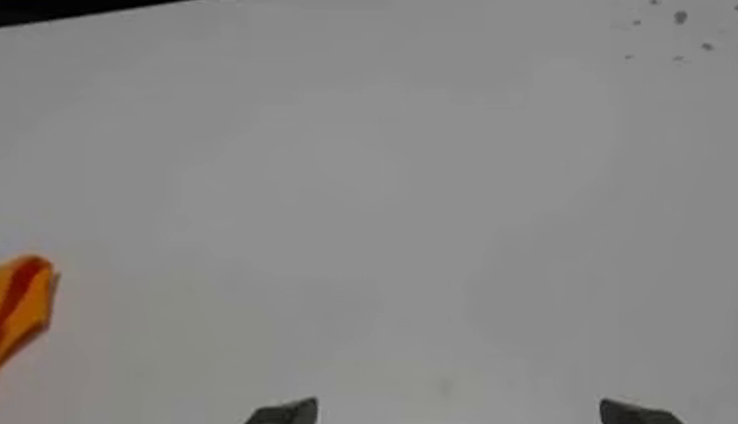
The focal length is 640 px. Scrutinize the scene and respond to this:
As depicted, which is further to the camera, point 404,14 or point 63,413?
point 404,14

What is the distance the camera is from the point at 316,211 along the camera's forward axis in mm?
375

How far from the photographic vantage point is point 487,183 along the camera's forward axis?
35.4cm

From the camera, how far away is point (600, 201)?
321 millimetres

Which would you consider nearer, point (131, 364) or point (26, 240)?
point (131, 364)

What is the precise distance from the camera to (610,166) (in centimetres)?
33.9

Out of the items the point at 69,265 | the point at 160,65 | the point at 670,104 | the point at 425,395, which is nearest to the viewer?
the point at 425,395

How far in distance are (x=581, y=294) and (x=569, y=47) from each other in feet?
0.713

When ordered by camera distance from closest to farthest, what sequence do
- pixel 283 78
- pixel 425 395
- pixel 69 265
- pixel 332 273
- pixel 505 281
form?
pixel 425 395, pixel 505 281, pixel 332 273, pixel 69 265, pixel 283 78

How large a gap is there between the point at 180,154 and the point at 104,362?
17.2 centimetres

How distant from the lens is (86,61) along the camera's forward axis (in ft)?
2.021

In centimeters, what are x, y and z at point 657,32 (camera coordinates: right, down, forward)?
(19.6, -12.2, 42.3)

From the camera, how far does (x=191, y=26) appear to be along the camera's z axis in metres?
0.616

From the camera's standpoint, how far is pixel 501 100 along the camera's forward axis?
0.409 metres

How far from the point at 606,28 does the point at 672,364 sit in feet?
0.907

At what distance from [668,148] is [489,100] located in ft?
0.392

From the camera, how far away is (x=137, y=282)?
1.207 ft

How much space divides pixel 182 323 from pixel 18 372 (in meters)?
0.088

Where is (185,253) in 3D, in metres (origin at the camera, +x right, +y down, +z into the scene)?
(-0.104, 0.025, 0.376)

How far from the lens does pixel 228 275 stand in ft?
1.160

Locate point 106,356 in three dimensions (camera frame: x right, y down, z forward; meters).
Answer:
(-0.132, 0.074, 0.331)

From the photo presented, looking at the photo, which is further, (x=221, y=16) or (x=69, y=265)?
(x=221, y=16)

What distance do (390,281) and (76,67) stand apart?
432mm
